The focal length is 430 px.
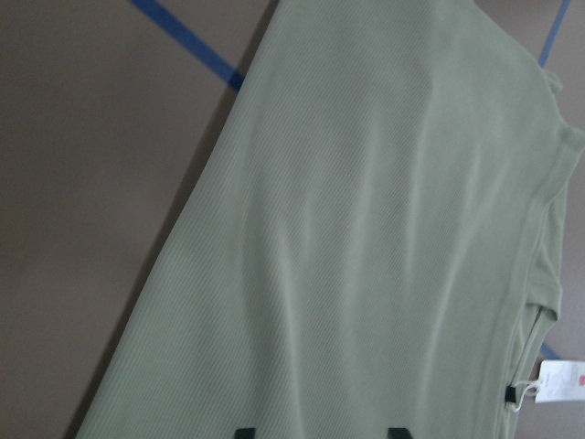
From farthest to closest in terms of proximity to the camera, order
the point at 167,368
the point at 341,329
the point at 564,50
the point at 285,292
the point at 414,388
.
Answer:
the point at 564,50 → the point at 414,388 → the point at 341,329 → the point at 285,292 → the point at 167,368

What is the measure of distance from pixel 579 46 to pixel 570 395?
14.27 inches

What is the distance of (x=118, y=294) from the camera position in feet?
0.67

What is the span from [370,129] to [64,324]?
0.687 ft

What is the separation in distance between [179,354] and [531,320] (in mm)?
329

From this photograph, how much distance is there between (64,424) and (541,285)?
397 mm

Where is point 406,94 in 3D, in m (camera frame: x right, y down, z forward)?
(0.081, -0.091, 0.302)

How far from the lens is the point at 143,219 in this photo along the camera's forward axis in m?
0.21

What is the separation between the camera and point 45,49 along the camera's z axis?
186 millimetres

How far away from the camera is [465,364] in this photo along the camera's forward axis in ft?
1.13

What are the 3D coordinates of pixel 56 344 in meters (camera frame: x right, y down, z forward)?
(-0.106, 0.055, 0.189)

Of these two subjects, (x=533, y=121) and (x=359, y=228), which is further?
(x=533, y=121)

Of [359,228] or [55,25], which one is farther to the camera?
[359,228]

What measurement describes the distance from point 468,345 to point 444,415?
0.06m

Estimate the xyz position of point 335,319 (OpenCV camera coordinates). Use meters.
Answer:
(0.027, 0.062, 0.269)

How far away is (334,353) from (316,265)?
6.0cm

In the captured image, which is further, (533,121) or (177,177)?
(533,121)

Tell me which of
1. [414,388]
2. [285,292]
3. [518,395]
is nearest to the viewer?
[285,292]

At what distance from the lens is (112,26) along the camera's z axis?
0.20m

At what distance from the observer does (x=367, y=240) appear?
0.28 meters

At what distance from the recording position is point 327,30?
0.876 feet

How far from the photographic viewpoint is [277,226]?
0.24 metres

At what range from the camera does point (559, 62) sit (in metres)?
0.42
